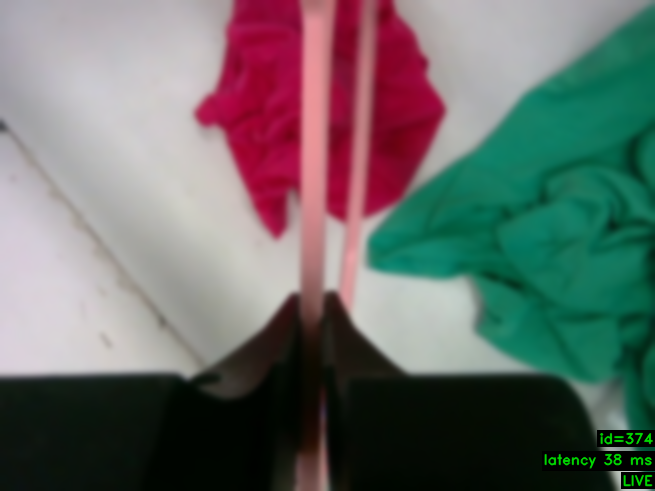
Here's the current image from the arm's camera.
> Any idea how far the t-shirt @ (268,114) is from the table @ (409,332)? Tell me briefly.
A string stretched from the t-shirt @ (268,114) to the table @ (409,332) would measure 22.1 centimeters.
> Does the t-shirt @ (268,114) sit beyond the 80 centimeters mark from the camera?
no
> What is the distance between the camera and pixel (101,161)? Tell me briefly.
From the viewpoint of this photo, pixel (101,161) is 39.9 centimeters away.
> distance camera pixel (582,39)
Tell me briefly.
From the viewpoint of this photo, pixel (582,39) is 36.1 centimeters away.
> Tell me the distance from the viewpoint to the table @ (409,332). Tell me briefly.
The camera is separated from the table @ (409,332) by 36.1 centimeters.
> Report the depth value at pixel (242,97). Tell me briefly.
The range from the camera to pixel (242,97) is 33.3 centimeters.
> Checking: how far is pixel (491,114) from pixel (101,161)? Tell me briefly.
From pixel (491,114) to pixel (101,161) it is 37.7 centimeters.
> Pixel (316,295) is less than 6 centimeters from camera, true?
no
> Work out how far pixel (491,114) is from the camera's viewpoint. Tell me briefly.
The z-distance from the camera to pixel (491,114) is 36.5 centimeters.
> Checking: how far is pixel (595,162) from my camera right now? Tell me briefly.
Pixel (595,162) is at a depth of 34.5 centimeters.
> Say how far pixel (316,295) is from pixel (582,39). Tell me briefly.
Pixel (582,39) lies at a distance from pixel (316,295) of about 39.1 centimeters.
